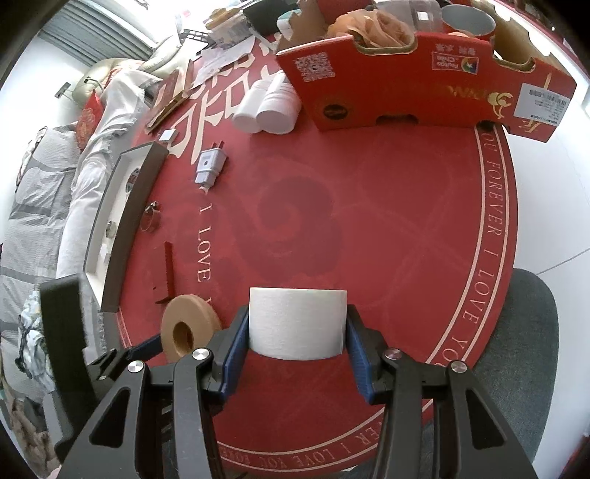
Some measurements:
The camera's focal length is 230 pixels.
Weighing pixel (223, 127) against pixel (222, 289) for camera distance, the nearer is pixel (222, 289).
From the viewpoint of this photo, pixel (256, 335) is 9.2 cm away.
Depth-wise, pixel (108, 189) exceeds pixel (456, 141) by 22.8 cm.
